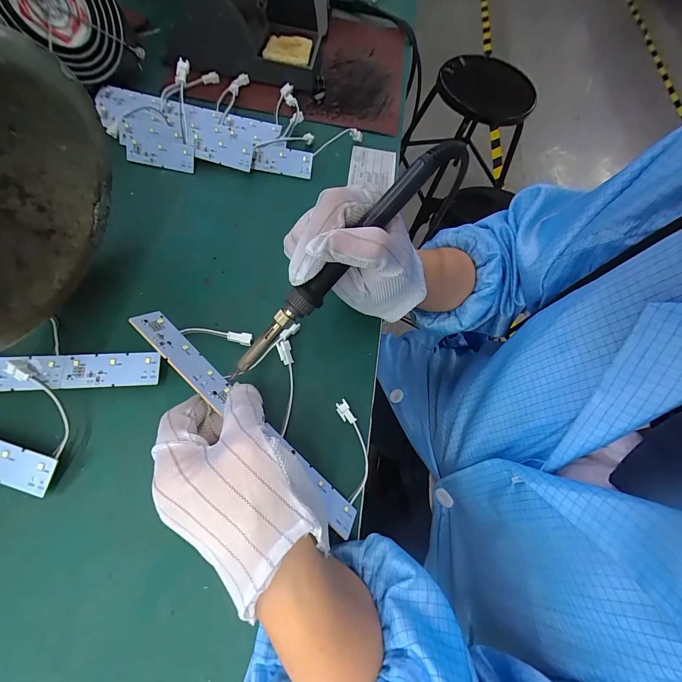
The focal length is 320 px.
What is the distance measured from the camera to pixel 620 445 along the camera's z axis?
0.187 m

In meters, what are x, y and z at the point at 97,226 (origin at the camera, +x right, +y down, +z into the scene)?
(-0.200, -0.094, 0.264)

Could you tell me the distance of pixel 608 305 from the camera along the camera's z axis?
20.1 cm

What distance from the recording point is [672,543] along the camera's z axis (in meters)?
0.138

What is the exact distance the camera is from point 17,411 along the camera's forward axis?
8.93 inches

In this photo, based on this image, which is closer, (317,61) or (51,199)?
(51,199)

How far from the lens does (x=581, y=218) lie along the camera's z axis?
0.250m

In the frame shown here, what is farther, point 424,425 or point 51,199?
point 424,425

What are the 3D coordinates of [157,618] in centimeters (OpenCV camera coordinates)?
(-11.1, 16.8, 19.5)

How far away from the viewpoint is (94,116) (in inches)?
8.42

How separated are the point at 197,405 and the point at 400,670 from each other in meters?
0.174

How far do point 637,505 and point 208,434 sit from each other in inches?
9.26

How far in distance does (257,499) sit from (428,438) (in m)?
0.264

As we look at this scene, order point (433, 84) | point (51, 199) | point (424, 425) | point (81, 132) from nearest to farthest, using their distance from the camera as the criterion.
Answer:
point (81, 132) < point (51, 199) < point (424, 425) < point (433, 84)

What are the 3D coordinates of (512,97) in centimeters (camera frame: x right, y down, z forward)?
(50.6, -72.0, 95.1)

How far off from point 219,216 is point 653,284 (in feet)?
1.099

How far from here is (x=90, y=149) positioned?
0.742 feet

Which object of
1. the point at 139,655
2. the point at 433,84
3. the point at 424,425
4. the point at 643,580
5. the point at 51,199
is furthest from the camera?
the point at 433,84

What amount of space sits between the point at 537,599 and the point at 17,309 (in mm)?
407

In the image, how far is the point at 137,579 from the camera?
202 mm

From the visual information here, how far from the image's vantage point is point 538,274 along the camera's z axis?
27.8 cm

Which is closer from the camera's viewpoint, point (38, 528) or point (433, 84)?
point (38, 528)

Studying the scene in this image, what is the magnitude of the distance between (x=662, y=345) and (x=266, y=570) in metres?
0.221
